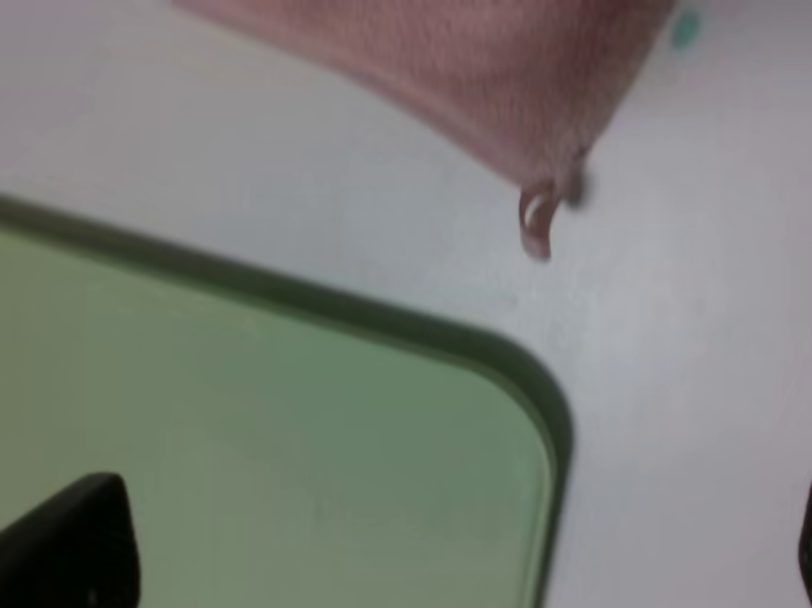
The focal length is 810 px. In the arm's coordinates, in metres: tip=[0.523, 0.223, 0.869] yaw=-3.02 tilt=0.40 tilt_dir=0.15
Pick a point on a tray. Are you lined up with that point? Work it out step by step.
Tray: pixel (268, 454)
Going straight down, the gripper lands at: (623, 259)
Gap right in the picture ≈ -0.128 m
Gap up in the picture ≈ -0.094 m
Picture right, in the arm's axes = (cos(yaw), sin(yaw)) = (cos(-3.02), sin(-3.02)) = (-0.993, -0.121)
Picture up, in the arm's axes = (-sin(yaw), cos(yaw)) = (0.121, -0.993)
Move = gap right * picture right + gap up * picture up = -0.128 * (-0.993, -0.121) + (-0.094) * (0.121, -0.993) = (0.116, 0.109) m
New position = tip + move = (0.523, 0.223) + (0.116, 0.109) = (0.639, 0.332) m
Length of the move = sqrt(0.116^2 + 0.109^2) = 0.159 m
Lined up (within 0.02 m)? 0.159 >= 0.02, so no
